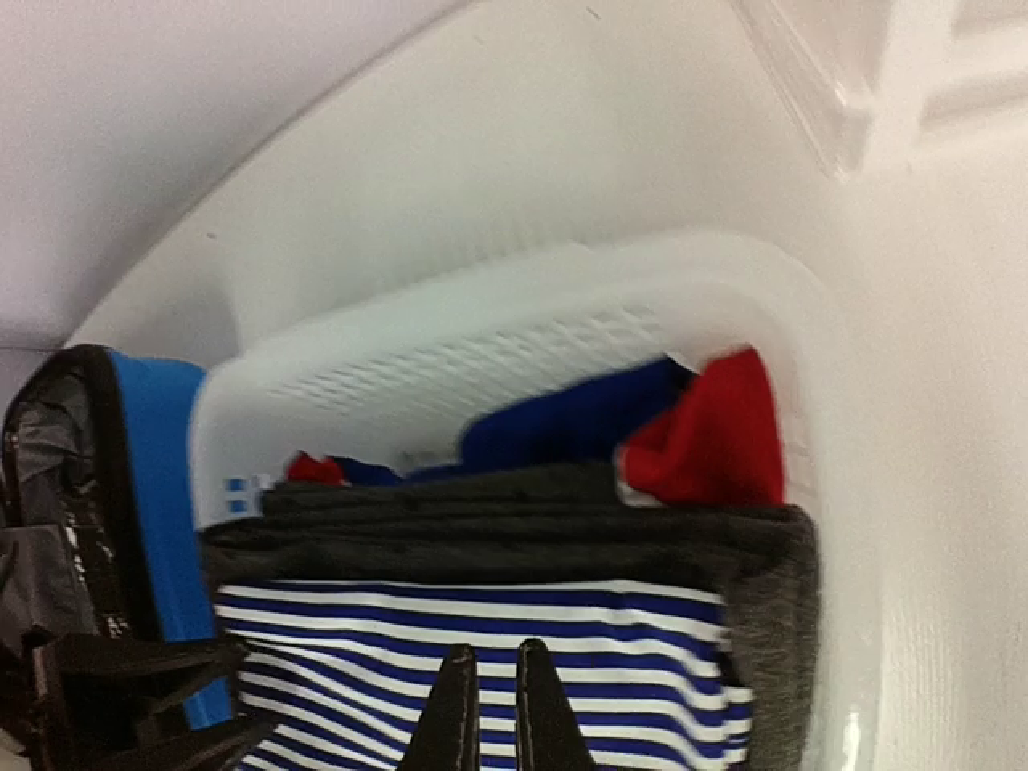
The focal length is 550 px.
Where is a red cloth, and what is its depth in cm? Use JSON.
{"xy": [715, 434], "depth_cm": 15.0}
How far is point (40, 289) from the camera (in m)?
0.50
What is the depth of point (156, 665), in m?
0.17
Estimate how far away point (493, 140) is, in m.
0.28
